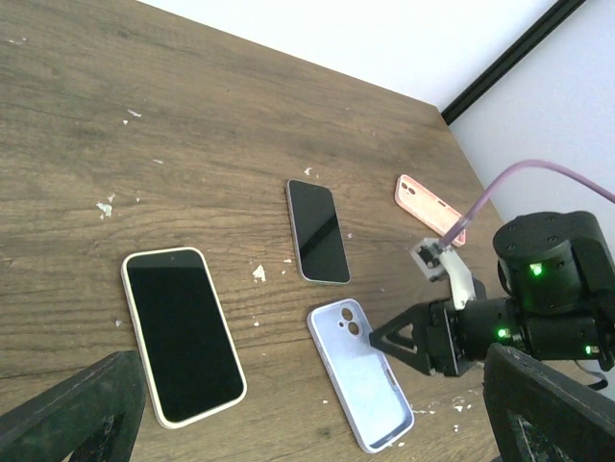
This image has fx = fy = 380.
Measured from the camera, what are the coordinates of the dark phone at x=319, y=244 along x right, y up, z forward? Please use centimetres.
[1.0, -1.3, 47.2]

